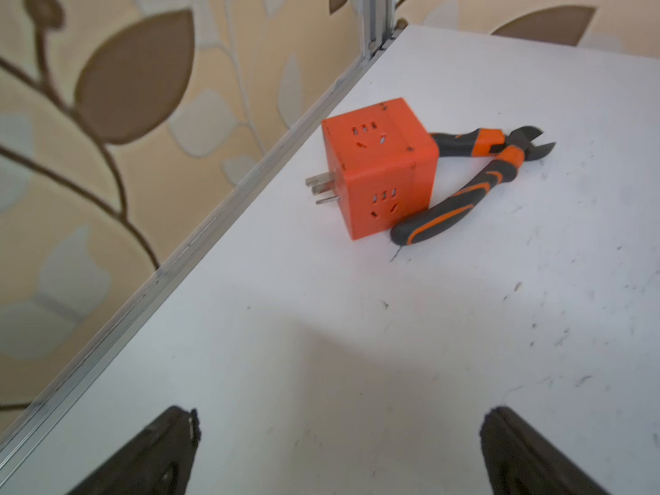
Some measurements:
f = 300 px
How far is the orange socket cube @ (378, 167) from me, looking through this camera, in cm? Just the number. 17.6
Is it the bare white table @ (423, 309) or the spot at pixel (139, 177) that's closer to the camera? bare white table @ (423, 309)
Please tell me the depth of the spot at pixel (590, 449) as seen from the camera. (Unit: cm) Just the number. 14.0
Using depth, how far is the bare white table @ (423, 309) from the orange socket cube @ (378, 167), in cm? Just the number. 8.5
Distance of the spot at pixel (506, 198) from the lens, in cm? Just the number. 22.5
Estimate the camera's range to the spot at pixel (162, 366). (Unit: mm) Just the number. 192
